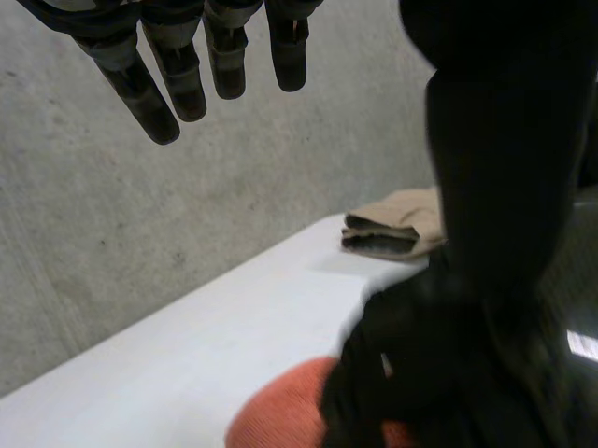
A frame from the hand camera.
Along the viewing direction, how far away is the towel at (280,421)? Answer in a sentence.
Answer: The z-distance from the camera to the towel at (280,421) is 23.9 cm.
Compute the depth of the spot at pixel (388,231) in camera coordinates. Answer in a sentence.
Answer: Along the camera's viewing axis, the spot at pixel (388,231) is 56.9 cm out.
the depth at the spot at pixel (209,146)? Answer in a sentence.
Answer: Measured from the camera, the spot at pixel (209,146) is 73.2 cm away.
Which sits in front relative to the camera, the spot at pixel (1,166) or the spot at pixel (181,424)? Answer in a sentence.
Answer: Between the spot at pixel (1,166) and the spot at pixel (181,424), the one that comes first in depth is the spot at pixel (181,424).
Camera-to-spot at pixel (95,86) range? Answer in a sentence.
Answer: The camera's distance to the spot at pixel (95,86) comes out to 59.2 cm.
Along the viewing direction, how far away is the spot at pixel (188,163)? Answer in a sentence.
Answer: The camera's distance to the spot at pixel (188,163) comes out to 70.2 cm.
